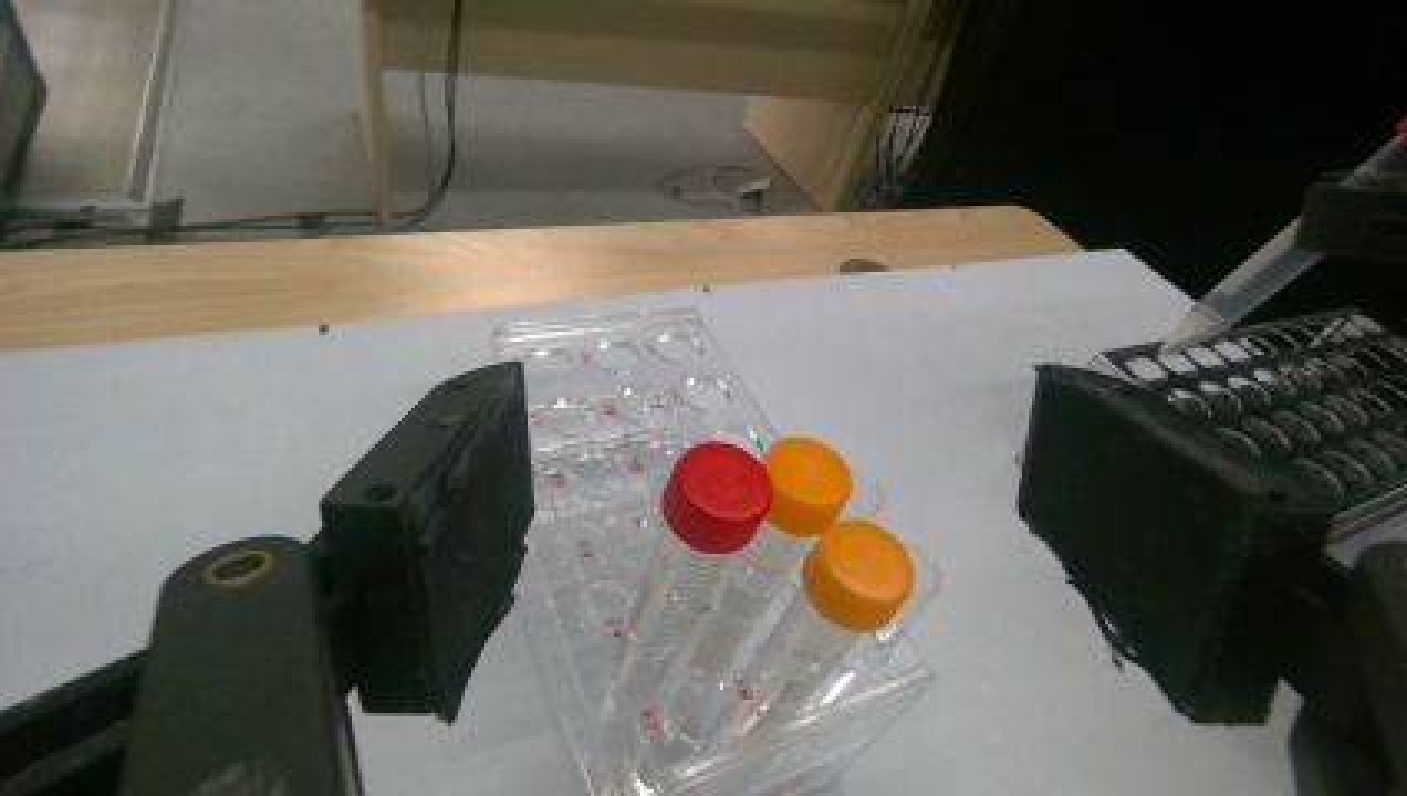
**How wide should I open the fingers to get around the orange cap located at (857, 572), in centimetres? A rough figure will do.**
2 centimetres.

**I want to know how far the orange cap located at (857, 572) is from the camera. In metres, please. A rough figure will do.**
0.14 metres.

